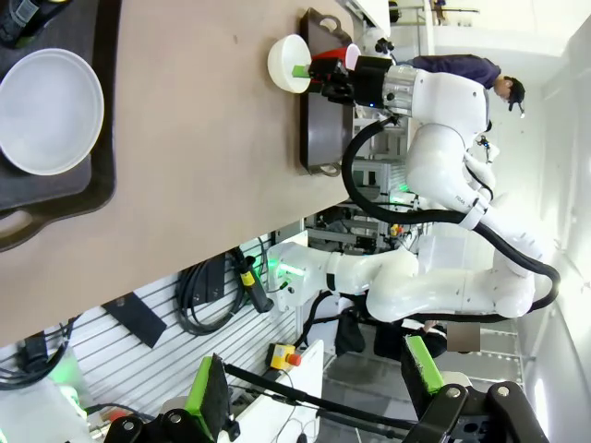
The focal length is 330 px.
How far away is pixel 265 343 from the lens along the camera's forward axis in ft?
3.275

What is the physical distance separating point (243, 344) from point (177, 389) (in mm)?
241

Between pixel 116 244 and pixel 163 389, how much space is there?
1.380 ft

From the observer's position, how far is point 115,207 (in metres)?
0.384

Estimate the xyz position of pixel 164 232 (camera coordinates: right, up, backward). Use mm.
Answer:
(-183, -5, -473)

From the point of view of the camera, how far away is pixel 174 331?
66.7 centimetres

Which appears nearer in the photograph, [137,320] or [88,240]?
[88,240]

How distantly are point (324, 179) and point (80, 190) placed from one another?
0.624 metres

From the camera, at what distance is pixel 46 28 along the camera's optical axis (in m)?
0.230

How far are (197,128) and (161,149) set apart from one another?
83mm

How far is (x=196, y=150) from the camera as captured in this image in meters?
0.507

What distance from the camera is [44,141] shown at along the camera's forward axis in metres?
0.263

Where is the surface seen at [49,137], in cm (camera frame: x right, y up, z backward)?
(-23.9, 9.2, -26.7)

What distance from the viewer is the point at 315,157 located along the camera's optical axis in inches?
30.19

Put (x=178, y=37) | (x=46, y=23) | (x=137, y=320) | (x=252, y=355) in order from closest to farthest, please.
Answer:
(x=46, y=23) < (x=178, y=37) < (x=137, y=320) < (x=252, y=355)

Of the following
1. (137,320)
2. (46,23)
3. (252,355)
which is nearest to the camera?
(46,23)

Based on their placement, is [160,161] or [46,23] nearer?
[46,23]

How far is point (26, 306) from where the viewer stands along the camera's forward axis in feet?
0.897

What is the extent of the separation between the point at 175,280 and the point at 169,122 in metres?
0.335

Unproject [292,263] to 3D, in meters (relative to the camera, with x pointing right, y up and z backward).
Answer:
(0.011, -0.095, -0.912)

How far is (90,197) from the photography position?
32.4 cm

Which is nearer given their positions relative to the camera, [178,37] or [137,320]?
[178,37]

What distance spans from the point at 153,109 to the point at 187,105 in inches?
2.83
